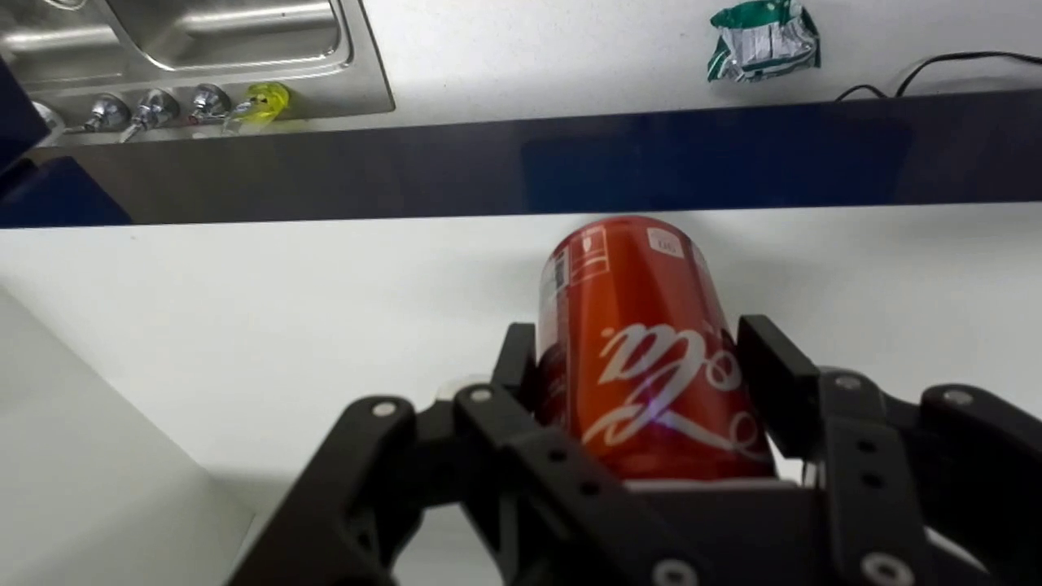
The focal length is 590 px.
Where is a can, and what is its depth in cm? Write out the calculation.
Position in the image: (635, 277)
Edges: (542, 396), (729, 334)
Apparent size = √((729 - 542)² + (396 - 334)²) = 197 px
Real size ≈ 5.0 cm
Depth = focal length × real size / apparent size = 590 × 5.0 / 197 = 15.0 cm
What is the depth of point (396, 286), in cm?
26.7
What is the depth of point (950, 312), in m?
0.233
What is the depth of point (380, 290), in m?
0.271
